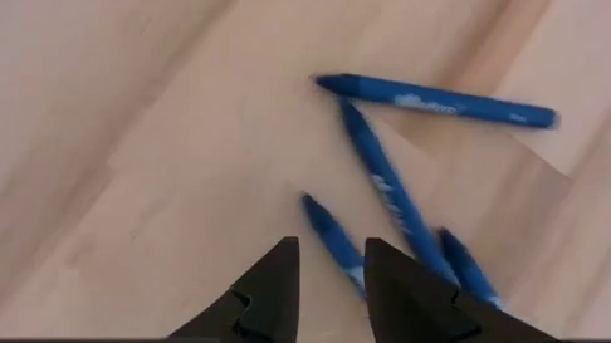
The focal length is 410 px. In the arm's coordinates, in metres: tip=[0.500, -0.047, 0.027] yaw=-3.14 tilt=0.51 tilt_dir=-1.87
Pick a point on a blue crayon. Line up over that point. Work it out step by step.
Blue crayon: pixel (410, 224)
Spot straight below the gripper: (318, 248)
Gap right in the image ≈ 0.031 m
Gap up in the image ≈ 0.008 m
Image right, in the arm's axes = (cos(yaw), sin(yaw)) = (cos(-3.14), sin(-3.14)) = (-1.000, -0.002)
Image up, in the arm's axes = (-sin(yaw), cos(yaw)) = (0.002, -1.000)
Move = gap right · image right + gap up · image up = 0.031 · (-1.000, -0.002) + 0.008 · (0.002, -1.000) = (-0.031, -0.008) m
Target = tip + move = (0.500, -0.047) + (-0.031, -0.008) = (0.469, -0.055) m
Distance to move = √((-0.031)² + (-0.008)²) = 0.032 m
Already lined up (within 0.02 m)? 0.032 ≥ 0.02, so no
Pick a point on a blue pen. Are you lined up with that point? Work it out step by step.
Blue pen: pixel (360, 87)
Spot straight below the gripper: (318, 248)
Gap right in the image ≈ 0.013 m
Gap up in the image ≈ 0.053 m
Image right, in the arm's axes = (cos(yaw), sin(yaw)) = (cos(-3.14), sin(-3.14)) = (-1.000, -0.002)
Image up, in the arm's axes = (-sin(yaw), cos(yaw)) = (0.002, -1.000)
Move = gap right · image right + gap up · image up = 0.013 · (-1.000, -0.002) + 0.053 · (0.002, -1.000) = (-0.013, -0.053) m
Target = tip + move = (0.500, -0.047) + (-0.013, -0.053) = (0.487, -0.100) m
Distance to move = √((-0.013)² + (-0.053)²) = 0.055 m
Lined up (within 0.02 m)? 0.055 ≥ 0.02, so no
